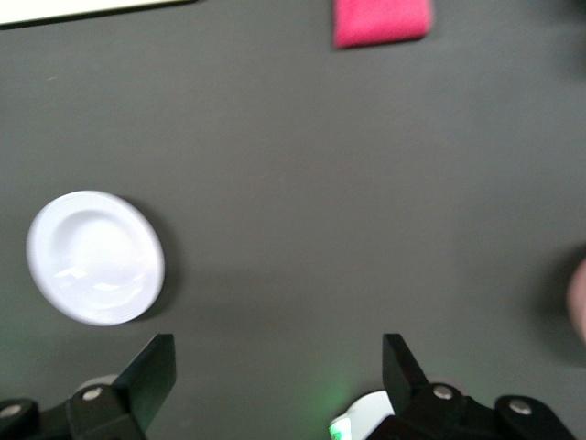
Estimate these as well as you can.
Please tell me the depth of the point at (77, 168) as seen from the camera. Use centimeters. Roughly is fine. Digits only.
56

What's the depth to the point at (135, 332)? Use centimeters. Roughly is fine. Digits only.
61

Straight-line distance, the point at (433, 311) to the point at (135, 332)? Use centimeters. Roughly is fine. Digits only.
50

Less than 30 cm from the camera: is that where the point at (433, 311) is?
nope

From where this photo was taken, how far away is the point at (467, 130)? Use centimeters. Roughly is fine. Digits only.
49

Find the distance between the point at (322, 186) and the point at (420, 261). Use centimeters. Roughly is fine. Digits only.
19

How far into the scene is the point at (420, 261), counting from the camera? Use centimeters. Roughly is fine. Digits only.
53

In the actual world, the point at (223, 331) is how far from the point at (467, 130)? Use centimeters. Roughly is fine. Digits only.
48

